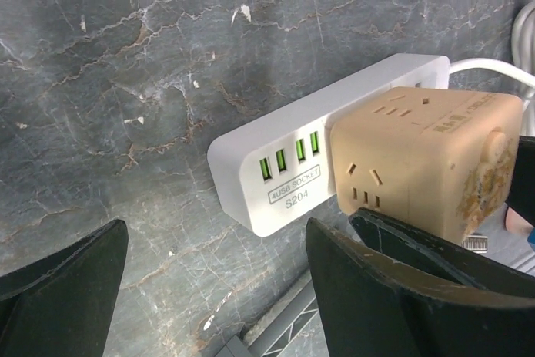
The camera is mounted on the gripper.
To grasp the plug @ (x=423, y=146), the jaws have to slide right.
In this image, the power strip sits on the gripper's right.
By my estimate, the plug @ (x=423, y=146) is 124 mm from the camera.
For the fingertips to be even with the power strip, the arm must advance 29 mm.
